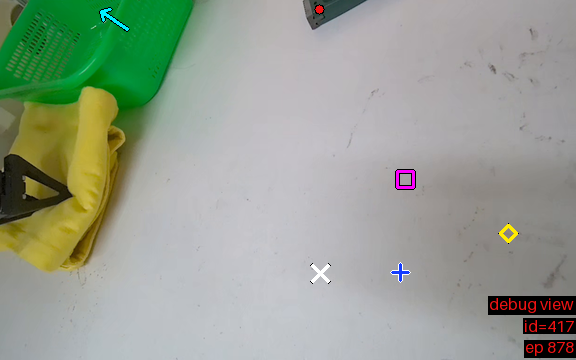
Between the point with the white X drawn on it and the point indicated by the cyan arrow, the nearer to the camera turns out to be the point with the white X drawn on it.
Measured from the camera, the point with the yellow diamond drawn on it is 19 cm away.
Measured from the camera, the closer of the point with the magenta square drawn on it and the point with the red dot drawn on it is the point with the magenta square drawn on it.
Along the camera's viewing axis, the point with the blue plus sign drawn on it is 22 cm out.
